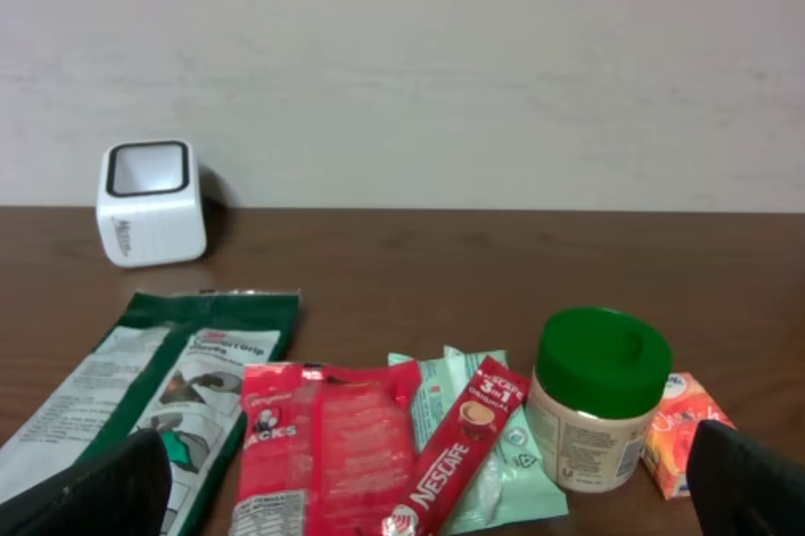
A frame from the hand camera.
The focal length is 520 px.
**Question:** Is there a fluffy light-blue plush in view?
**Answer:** No.

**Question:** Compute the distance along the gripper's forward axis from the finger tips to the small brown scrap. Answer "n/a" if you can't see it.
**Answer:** n/a

